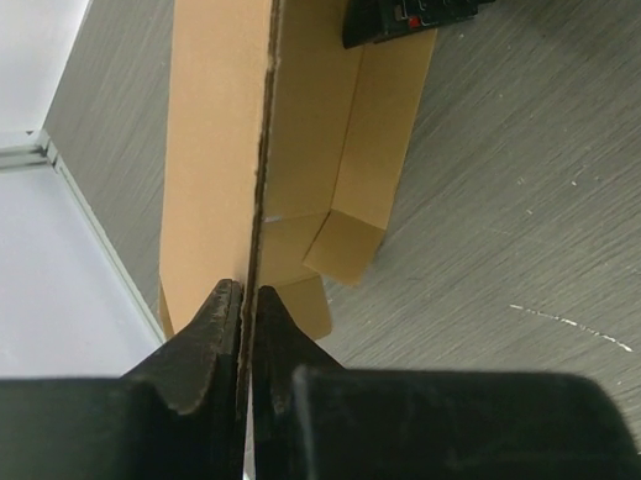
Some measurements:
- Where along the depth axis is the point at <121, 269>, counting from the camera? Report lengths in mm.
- 742 mm.
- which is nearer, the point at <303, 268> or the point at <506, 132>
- The point at <506, 132>.
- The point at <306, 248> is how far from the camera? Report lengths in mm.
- 488 mm.
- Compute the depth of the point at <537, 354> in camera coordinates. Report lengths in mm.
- 425 mm.
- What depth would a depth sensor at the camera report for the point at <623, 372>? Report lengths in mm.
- 395 mm.
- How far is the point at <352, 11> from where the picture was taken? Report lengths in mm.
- 397 mm.
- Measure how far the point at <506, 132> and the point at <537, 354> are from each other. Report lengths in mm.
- 168 mm.
